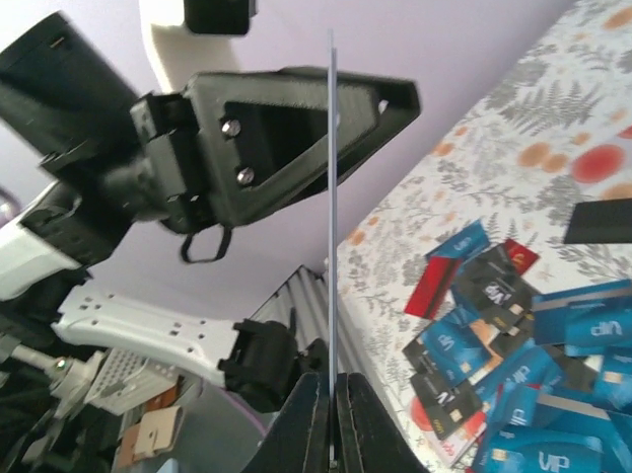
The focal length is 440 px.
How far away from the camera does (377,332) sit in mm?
564

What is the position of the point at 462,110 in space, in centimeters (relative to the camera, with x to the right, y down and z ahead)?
(25.5, -21.9, 75.0)

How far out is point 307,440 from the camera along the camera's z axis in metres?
0.06

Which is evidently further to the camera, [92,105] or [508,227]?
[508,227]

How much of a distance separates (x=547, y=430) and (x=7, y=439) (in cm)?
383.2

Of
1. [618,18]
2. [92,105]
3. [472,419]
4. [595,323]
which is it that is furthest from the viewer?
[618,18]

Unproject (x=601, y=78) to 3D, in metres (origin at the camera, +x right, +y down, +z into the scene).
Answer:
(0.360, -0.200, 0.534)

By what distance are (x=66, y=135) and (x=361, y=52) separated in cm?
53.5

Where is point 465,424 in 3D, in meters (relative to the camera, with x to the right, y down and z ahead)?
(0.138, 0.175, 0.395)

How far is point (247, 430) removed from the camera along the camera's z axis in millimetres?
642

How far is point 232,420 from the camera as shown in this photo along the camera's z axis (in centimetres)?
68.9

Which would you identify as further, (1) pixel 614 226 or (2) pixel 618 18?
(2) pixel 618 18

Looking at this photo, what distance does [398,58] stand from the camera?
0.69m

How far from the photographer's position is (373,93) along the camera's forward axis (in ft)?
0.51

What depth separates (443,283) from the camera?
527mm

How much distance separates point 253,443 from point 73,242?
1.412 ft

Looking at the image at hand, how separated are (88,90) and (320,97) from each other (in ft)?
0.47

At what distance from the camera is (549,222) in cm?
46.4

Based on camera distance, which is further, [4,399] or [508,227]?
[4,399]

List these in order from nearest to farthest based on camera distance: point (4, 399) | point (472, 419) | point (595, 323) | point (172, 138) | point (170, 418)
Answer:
point (172, 138) < point (595, 323) < point (472, 419) < point (170, 418) < point (4, 399)

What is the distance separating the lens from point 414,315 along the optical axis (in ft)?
1.75

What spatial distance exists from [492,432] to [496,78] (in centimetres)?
60.1

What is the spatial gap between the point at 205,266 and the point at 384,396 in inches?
16.62
